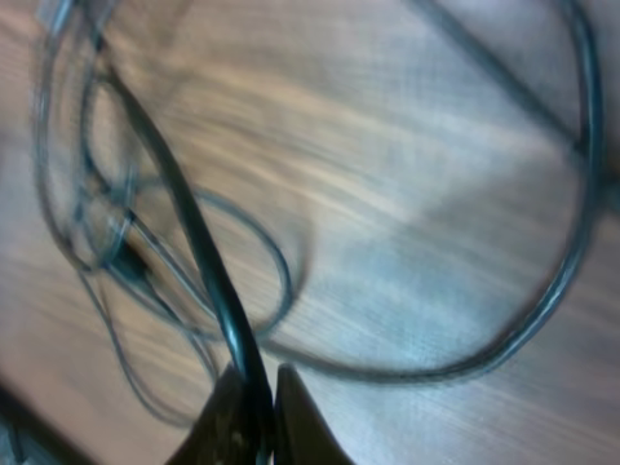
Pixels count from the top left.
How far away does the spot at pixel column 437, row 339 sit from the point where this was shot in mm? 165 mm
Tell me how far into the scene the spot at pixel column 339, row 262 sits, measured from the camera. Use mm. 173 mm
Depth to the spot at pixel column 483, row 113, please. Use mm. 132 mm
